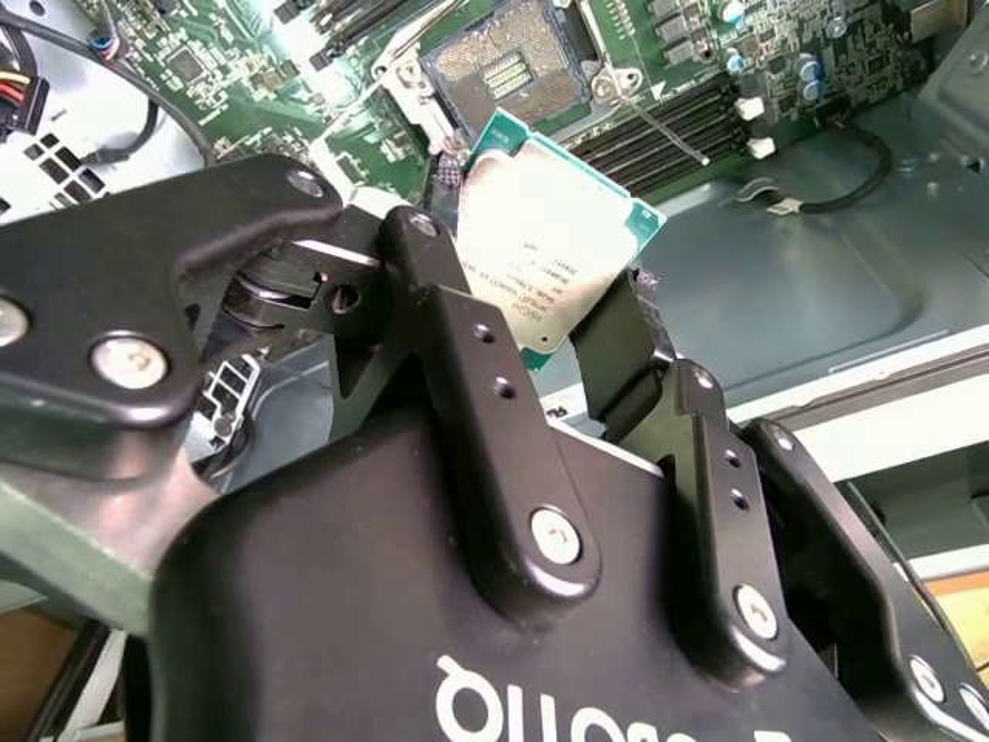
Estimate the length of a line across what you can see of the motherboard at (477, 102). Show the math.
Real size ≈ 31.7 cm
Endpoints: (175, 102), (873, 102)
Size in pixels = 873 - 175 = 698 px
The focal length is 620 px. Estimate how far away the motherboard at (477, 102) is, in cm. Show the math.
Distance = focal length × real size / size in pixels = 620 × 31.7 / 698 = 28.2 cm
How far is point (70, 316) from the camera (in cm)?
6.3
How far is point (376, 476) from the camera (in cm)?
7.1
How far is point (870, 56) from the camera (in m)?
0.260
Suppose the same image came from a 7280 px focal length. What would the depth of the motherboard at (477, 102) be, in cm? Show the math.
Distance = focal length × real size / size in pixels = 7280 × 31.7 / 698 = 330.6 cm
